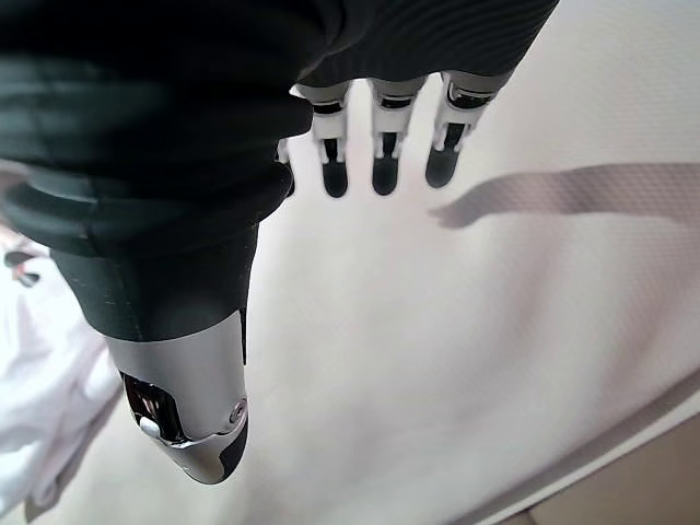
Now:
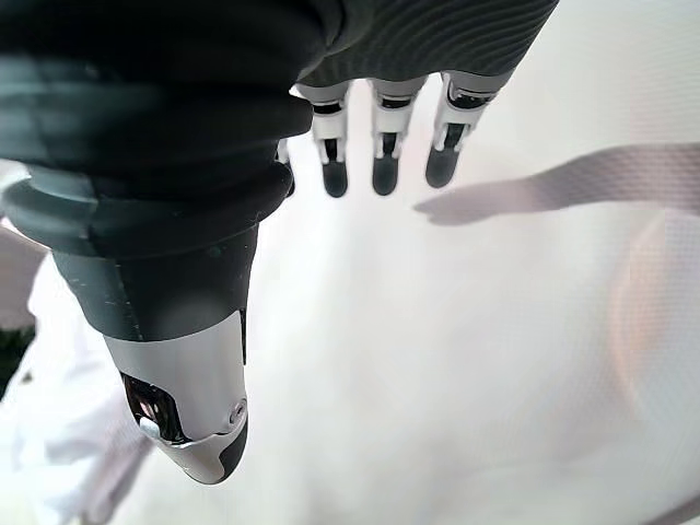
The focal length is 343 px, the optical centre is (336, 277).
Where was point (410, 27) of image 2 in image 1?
on the gripper
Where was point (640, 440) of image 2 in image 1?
[520, 401]
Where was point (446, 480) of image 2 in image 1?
[369, 442]
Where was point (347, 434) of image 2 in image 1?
[284, 407]
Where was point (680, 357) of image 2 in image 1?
[548, 333]
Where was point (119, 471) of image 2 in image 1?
[66, 455]
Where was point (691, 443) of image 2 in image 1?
[562, 404]
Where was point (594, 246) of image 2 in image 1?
[482, 244]
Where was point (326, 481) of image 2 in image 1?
[265, 450]
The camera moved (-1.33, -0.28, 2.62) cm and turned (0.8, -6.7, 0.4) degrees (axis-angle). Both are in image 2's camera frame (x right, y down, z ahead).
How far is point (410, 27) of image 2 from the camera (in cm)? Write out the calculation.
Same point in image 1: it moves with the camera, so can't triangulate
Estimated depth ≈ 7.5 cm
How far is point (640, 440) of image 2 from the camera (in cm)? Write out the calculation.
Same point in image 1: (520, 401)
Lens distortion: small
Without the rotation = (520, 401) rotated by (-0.8, 6.7, -0.4) degrees = (578, 414)
Parallax in x = 578 − 640 = -62 px
Pixels from centre = 578 − 336 = 242 px
Depth = (focal length × move right − pixels from centre × move ahead) / parallax = (343 × (-1.33) − 242 × 2.62) / (-62) = (-456.19 − 634.04) / (-62) = -1090.23 / (-62) = 17.6 cm
